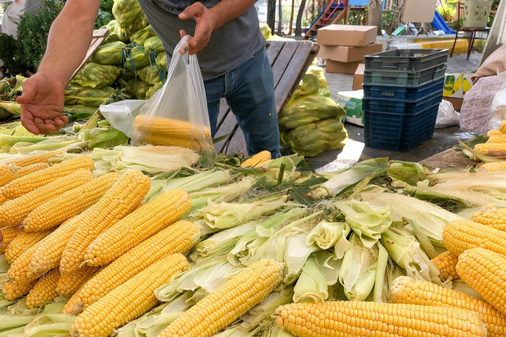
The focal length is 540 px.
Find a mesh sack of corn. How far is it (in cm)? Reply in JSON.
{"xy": [316, 137], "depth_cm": 306.3}
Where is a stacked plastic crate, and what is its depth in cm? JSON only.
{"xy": [402, 97], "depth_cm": 286.2}
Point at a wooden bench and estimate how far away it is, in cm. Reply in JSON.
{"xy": [284, 86], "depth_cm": 283.6}
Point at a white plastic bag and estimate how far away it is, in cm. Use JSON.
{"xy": [177, 107], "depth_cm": 180.4}
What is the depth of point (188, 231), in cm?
148.7
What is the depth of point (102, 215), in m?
1.47
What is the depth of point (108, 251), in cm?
140.6
